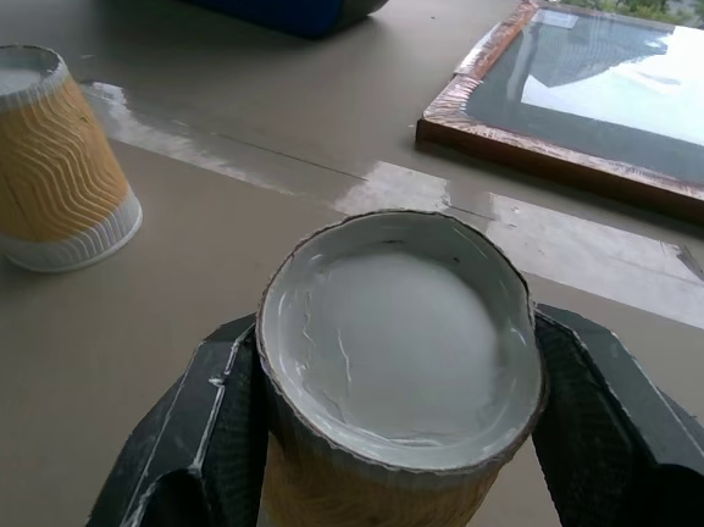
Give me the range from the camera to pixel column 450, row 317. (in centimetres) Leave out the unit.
9.1
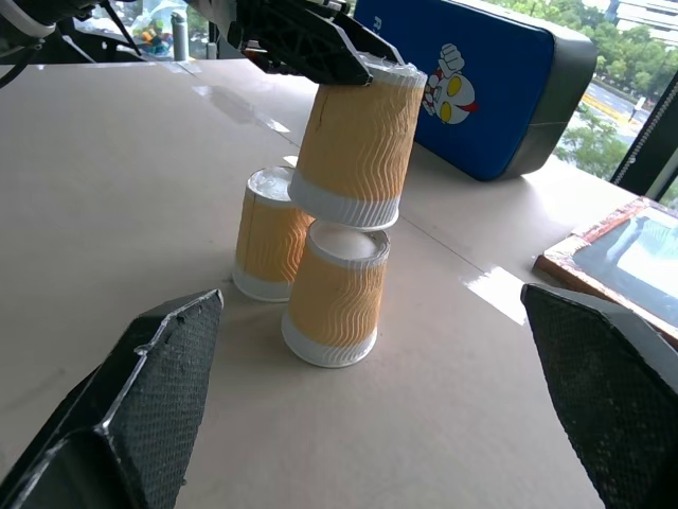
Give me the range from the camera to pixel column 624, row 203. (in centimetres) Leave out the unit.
57.9
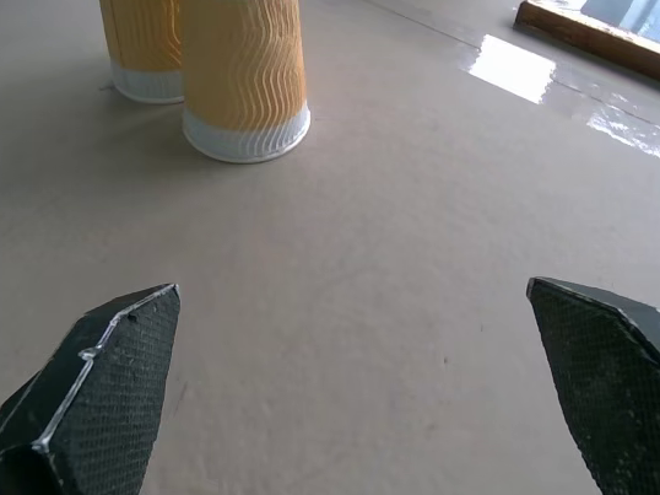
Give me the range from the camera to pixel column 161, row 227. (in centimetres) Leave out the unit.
22.1
